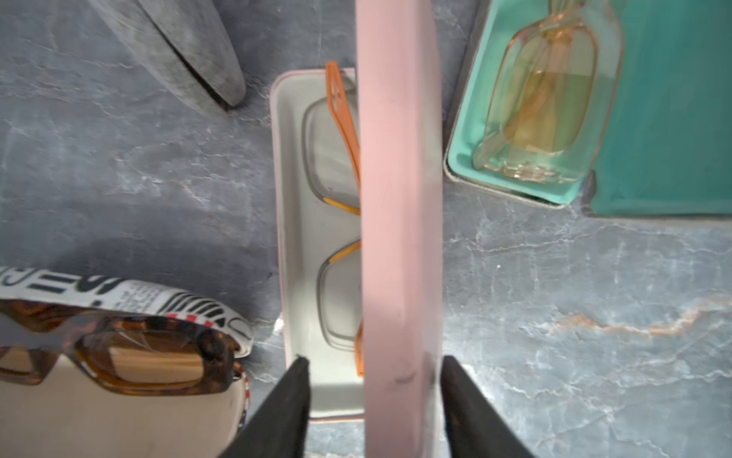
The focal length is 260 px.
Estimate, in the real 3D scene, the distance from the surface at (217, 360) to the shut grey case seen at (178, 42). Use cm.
In the real scene, the surface at (217, 360) and the shut grey case seen at (178, 42) are separated by 11.7 cm, point to point.

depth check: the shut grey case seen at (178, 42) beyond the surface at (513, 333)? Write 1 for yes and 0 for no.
0

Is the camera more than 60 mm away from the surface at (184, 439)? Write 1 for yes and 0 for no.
1

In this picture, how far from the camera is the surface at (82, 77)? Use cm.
The surface at (82, 77) is at a depth of 13.8 cm.

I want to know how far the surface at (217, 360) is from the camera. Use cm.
From the viewpoint of this photo, the surface at (217, 360) is 11.5 cm away.

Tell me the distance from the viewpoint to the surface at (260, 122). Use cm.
The z-distance from the camera to the surface at (260, 122) is 13.9 cm.

